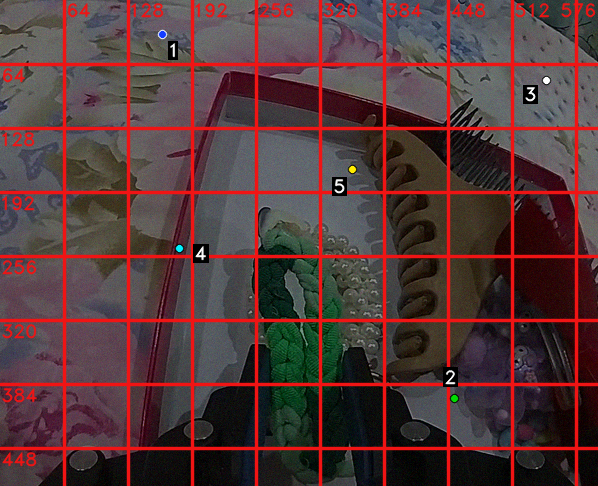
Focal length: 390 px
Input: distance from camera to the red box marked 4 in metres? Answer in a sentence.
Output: The red box marked 4 sits 0.127 metres from the camera.
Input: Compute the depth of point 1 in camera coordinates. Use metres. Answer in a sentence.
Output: From the viewpoint of this photo, point 1 is 0.201 metres away.
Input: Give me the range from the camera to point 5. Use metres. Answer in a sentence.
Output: The depth of point 5 is 0.187 metres.
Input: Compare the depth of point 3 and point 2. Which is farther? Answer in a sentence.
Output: Ranking point 3 and point 2 by depth, the farther comes out as point 3.
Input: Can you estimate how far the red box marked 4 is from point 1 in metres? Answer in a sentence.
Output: The real-world distance between point 1 and the red box marked 4 is approximately 0.155 metres.
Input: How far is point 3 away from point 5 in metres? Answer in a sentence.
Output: The actual distance between point 3 and point 5 is close to 0.295 metres.
